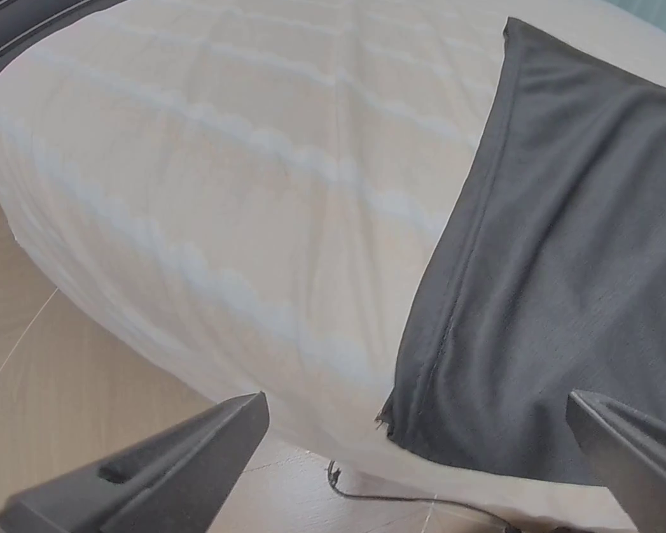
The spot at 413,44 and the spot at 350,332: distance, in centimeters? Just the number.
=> 25.5
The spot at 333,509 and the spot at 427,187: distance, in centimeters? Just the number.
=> 47.7
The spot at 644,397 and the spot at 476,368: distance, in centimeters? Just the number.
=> 8.3
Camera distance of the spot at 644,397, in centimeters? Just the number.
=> 9.8
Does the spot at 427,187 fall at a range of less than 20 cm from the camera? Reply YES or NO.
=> YES.
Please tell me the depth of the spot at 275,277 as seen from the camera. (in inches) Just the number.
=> 5.5
